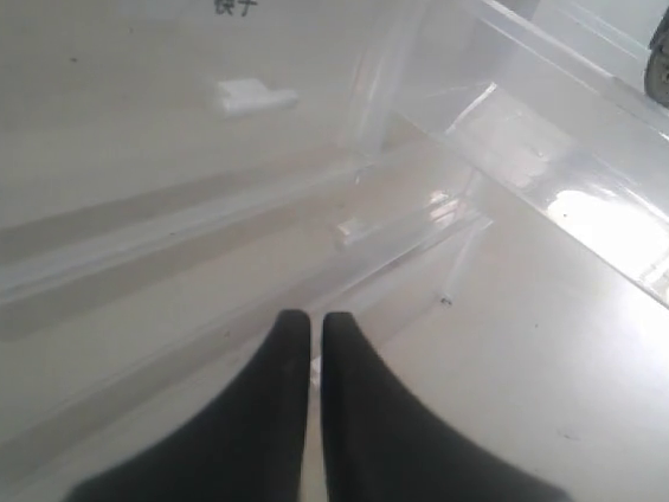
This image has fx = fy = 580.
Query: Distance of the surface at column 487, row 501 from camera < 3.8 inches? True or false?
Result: True
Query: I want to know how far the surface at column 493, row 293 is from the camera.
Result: 17.8 inches
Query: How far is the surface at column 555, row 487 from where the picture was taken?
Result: 12.4 inches
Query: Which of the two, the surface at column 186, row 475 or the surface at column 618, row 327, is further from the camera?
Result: The surface at column 618, row 327
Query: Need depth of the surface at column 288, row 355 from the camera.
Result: 3.8 inches
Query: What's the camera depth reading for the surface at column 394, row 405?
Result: 3.1 inches
